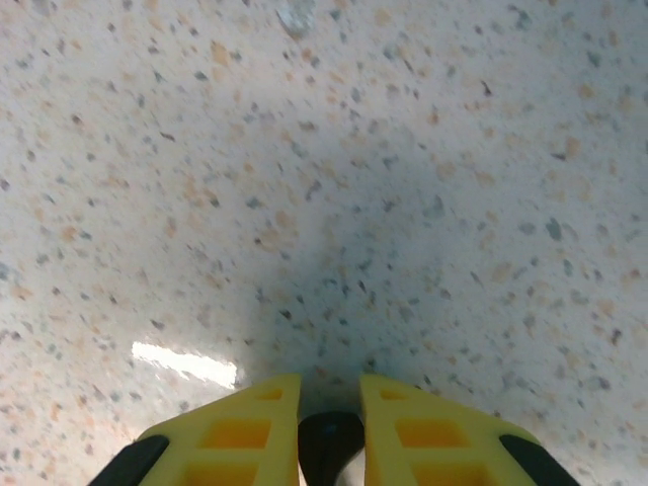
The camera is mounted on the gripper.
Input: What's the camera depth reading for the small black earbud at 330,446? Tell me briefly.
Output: Somewhere near 86 millimetres.
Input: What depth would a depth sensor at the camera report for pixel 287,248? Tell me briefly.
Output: Close to 90 millimetres.
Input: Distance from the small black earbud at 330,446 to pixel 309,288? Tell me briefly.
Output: Close to 35 millimetres.
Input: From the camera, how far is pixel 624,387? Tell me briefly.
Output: Roughly 92 millimetres.
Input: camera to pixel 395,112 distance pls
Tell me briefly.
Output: Around 85 millimetres.
